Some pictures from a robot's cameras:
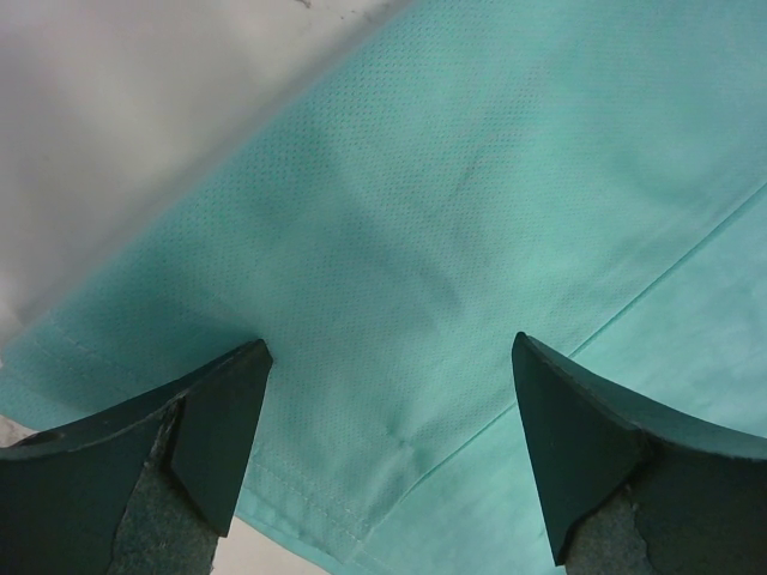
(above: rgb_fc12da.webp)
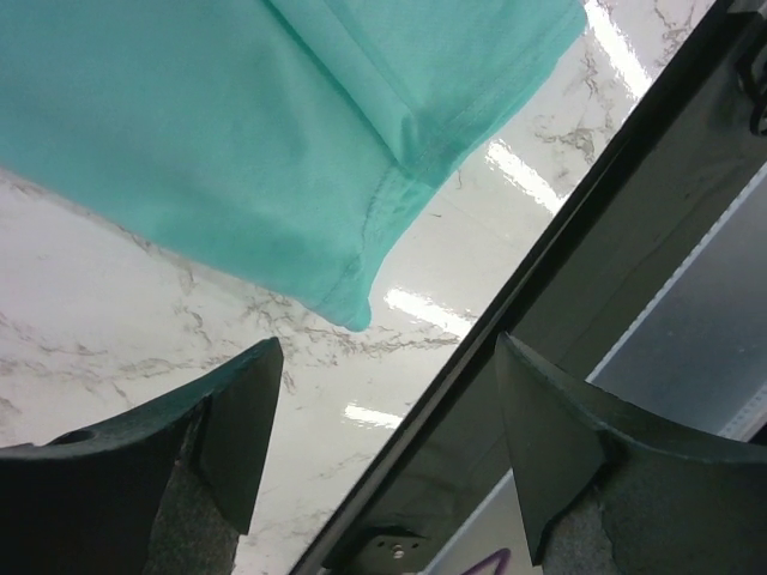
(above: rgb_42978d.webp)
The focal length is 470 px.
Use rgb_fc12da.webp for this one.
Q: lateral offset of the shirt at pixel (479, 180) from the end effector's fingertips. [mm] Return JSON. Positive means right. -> {"right_mm": 31}
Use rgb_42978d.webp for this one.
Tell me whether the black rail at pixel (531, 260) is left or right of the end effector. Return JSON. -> {"answer": "right"}
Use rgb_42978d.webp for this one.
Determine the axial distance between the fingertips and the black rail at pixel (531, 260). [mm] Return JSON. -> {"answer_mm": 127}
